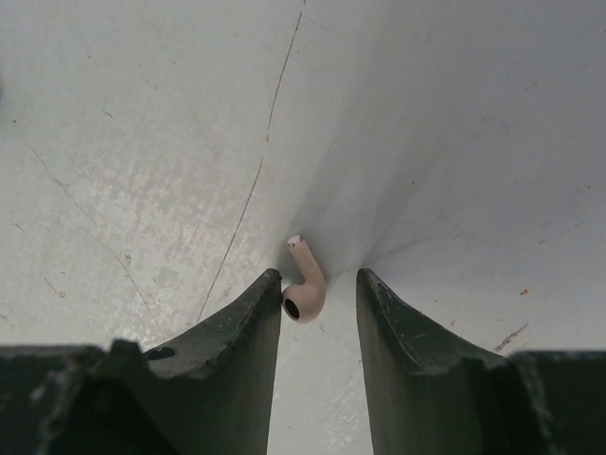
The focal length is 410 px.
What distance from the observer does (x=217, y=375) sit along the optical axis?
0.216ft

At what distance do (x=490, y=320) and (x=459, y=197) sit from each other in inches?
2.12

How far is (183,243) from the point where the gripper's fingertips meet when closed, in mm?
50

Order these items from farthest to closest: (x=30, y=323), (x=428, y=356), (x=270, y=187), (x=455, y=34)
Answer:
(x=30, y=323)
(x=270, y=187)
(x=455, y=34)
(x=428, y=356)

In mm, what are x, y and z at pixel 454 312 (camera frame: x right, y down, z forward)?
(58, 32, 153)

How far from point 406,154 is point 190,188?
2.86 inches

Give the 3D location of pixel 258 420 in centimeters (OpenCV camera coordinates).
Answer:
(-1.1, 4.9, 10.4)

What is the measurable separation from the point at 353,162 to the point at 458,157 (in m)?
0.033

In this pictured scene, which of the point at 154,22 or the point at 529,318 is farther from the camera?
the point at 529,318

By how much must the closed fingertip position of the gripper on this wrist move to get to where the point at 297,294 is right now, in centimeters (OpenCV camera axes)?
(-0.7, 0.7, 0.2)

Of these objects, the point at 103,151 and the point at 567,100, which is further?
the point at 103,151

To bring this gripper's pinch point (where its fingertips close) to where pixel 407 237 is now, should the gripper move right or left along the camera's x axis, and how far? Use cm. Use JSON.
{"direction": "right", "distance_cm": 3.1}

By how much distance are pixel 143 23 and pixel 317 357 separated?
13.5 centimetres

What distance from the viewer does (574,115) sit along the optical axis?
0.117m

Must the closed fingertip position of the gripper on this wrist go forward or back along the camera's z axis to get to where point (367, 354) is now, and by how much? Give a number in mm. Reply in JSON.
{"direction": "back", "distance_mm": 30}

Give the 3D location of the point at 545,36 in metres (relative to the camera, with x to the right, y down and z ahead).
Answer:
(0.067, -0.053, 0.109)

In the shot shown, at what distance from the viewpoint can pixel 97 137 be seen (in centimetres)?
13.6

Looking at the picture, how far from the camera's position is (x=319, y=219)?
5.55 inches

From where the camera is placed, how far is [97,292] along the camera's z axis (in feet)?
0.542

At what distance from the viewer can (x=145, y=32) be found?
0.393 feet

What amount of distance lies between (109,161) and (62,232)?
1.46 inches

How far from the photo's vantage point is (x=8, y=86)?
131 millimetres

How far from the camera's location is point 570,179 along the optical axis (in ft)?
0.413

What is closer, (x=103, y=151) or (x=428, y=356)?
(x=428, y=356)

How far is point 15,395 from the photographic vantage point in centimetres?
3.3

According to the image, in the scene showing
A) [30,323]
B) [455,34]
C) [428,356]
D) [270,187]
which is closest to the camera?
[428,356]

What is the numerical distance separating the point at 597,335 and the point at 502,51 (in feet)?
0.375
